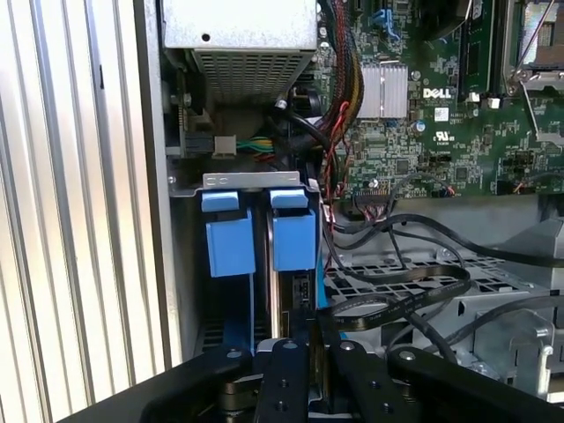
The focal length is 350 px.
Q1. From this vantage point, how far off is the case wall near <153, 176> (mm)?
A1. The z-distance from the camera to the case wall near <153, 176> is 144 millimeters.

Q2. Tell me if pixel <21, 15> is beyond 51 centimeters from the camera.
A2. No

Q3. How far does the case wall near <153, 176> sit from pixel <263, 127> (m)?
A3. Pixel <263, 127> and the case wall near <153, 176> are 0.149 meters apart.

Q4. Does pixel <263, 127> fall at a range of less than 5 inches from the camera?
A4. No

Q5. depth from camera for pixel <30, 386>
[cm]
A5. From the lens, pixel <30, 386> is about 30.3 centimeters away.

